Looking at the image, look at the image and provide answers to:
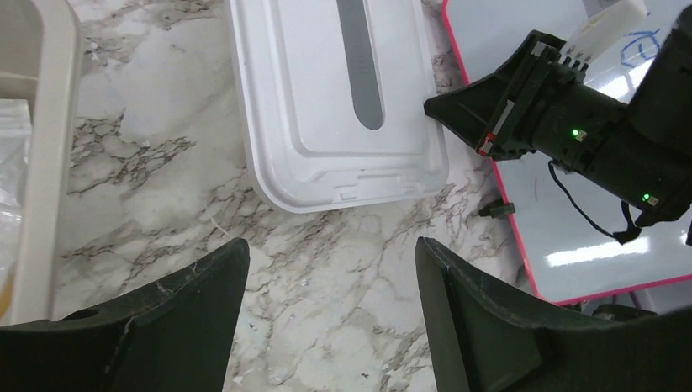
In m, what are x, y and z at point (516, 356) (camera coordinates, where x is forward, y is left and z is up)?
(0.062, -0.030, -0.028)

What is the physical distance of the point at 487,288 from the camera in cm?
9.0

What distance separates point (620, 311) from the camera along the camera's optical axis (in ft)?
1.350

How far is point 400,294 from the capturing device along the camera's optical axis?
0.407 meters

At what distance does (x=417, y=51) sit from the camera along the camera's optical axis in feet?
1.194

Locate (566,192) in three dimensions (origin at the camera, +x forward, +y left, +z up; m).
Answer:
(0.432, -0.266, 0.005)

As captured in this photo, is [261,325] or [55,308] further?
[261,325]

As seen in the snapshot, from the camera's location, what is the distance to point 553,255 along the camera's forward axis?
0.452 metres

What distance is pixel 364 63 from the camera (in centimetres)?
31.5

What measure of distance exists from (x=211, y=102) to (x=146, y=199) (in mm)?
101

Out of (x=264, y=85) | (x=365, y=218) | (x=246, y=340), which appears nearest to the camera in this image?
(x=264, y=85)

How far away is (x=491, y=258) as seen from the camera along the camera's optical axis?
482mm

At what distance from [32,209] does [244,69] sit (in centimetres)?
15.4

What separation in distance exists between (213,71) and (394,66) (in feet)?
0.542

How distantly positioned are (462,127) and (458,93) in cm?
3.1

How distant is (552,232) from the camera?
449mm

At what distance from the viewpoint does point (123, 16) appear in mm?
298

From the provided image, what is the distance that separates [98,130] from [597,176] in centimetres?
37.2

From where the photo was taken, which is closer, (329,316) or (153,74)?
(153,74)

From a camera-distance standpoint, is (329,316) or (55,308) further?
(329,316)

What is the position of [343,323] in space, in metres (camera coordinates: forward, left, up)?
(0.370, 0.002, -0.130)

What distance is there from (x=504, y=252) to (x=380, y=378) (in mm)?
242

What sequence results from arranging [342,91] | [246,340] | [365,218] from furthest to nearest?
[365,218], [246,340], [342,91]
